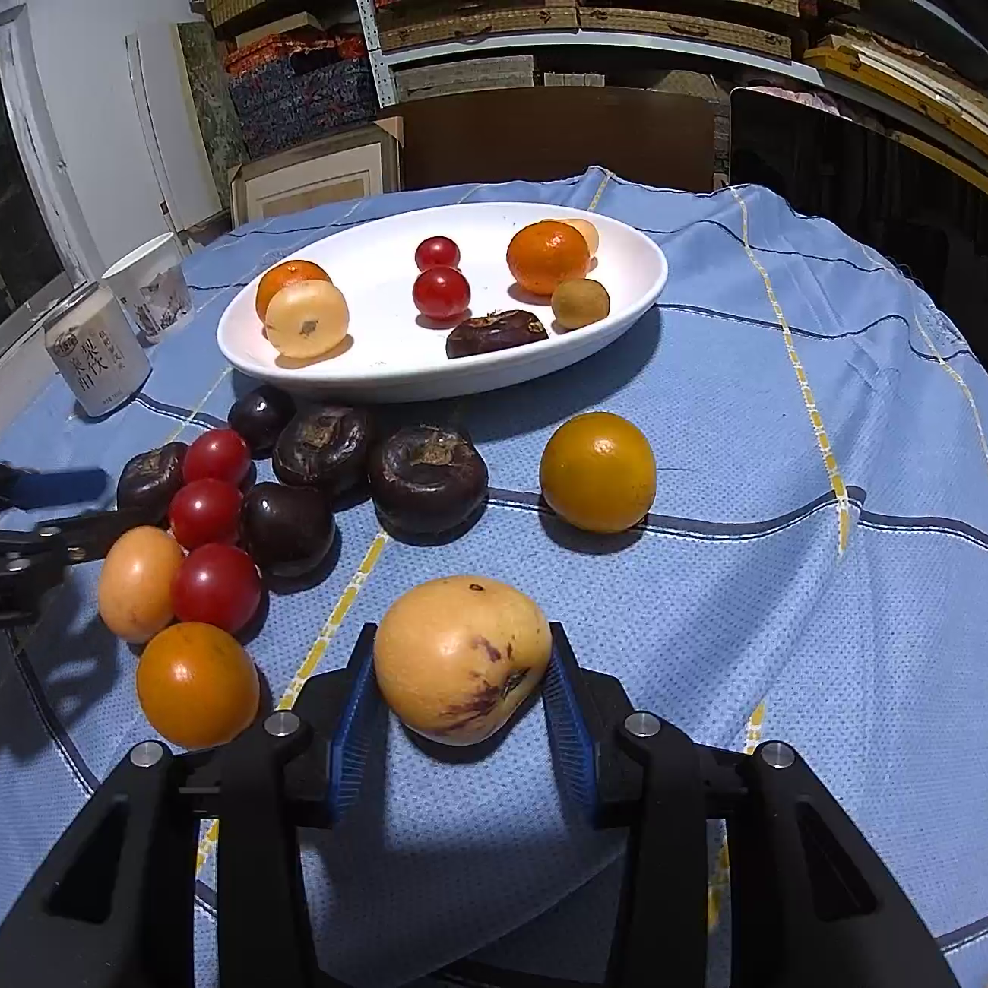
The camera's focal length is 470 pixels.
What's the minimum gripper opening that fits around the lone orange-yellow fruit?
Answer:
3.6 centimeters.
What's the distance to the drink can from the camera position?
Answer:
23.4 centimeters.
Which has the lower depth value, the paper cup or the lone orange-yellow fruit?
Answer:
The lone orange-yellow fruit.
